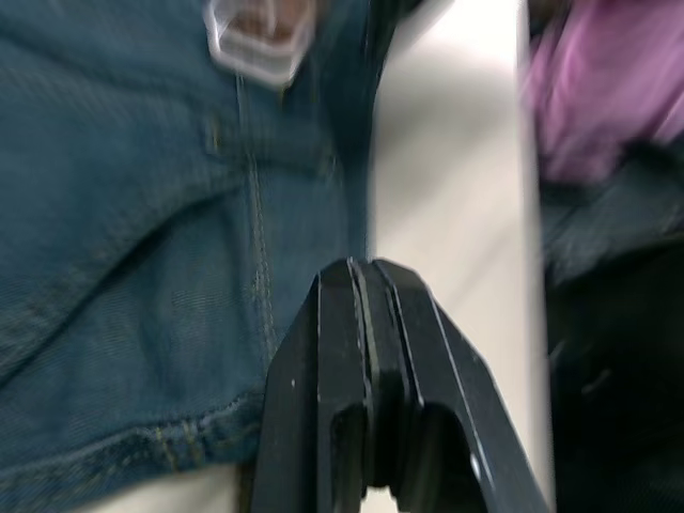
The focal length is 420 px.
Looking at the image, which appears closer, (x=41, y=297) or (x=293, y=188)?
(x=41, y=297)

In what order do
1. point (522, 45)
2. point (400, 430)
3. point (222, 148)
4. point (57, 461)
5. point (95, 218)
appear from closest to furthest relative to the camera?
point (400, 430) → point (57, 461) → point (95, 218) → point (222, 148) → point (522, 45)

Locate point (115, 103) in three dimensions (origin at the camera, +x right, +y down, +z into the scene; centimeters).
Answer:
(-9.1, -6.2, 17.0)

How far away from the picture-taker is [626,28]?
0.80 meters

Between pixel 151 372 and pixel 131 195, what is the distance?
0.215ft

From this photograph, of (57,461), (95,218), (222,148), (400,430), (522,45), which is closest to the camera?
(400,430)

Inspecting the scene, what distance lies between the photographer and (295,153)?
192 millimetres

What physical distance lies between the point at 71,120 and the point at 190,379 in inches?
4.31

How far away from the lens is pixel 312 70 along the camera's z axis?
0.671 ft

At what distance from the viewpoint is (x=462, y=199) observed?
26.7cm

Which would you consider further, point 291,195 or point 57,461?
point 291,195

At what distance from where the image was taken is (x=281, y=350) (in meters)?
0.07

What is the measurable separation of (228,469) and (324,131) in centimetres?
15.2

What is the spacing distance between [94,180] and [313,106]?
4.12 inches

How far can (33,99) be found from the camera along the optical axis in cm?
15.5

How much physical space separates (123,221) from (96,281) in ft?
0.08

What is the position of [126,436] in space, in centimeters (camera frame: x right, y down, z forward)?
(-6.3, 5.3, 12.2)

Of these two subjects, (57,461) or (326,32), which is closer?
(57,461)

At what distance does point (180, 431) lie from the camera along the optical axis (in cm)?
12.7

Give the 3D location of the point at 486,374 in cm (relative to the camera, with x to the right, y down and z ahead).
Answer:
(2.2, 1.8, 6.3)

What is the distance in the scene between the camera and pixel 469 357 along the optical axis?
6.4cm

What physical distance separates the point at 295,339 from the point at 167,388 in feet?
0.27

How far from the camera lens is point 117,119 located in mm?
167
